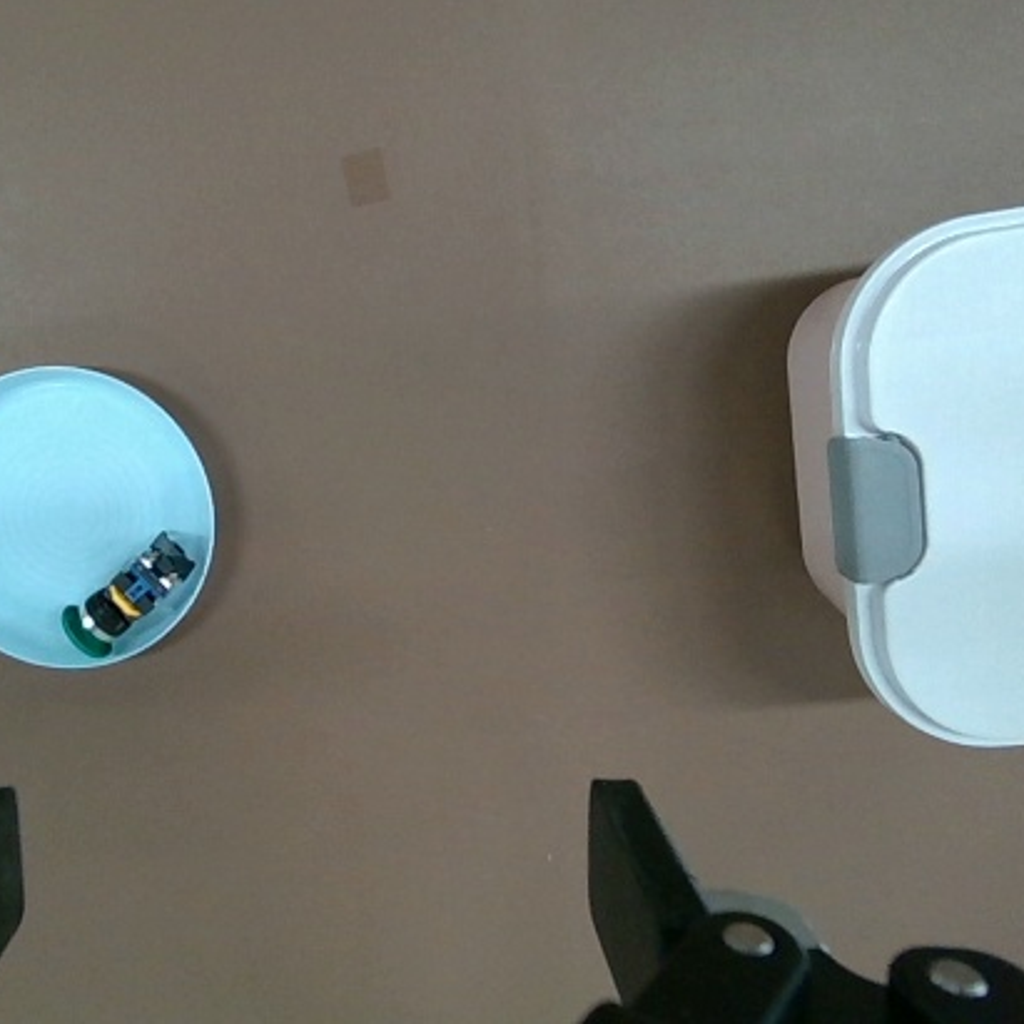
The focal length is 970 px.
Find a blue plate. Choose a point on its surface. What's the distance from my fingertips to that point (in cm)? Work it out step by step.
Where the fingertips would meet: pixel (311, 801), depth ≈ 16.4 cm
Blue plate: pixel (51, 477), depth ≈ 59.3 cm
Ahead = object depth − fingertip depth = 59.3 − 16.4 = 42.9 cm
Right of the fingertips ≈ -18.7 cm
Down from the fingertips ≈ -3.7 cm
Straight-line distance = √(ahead² + right² + down²) = √(42.9² + (-18.7)² + (-3.7)²) = 46.9 cm
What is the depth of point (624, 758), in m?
0.59
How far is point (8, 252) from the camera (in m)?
0.58
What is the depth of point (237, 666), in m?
0.60
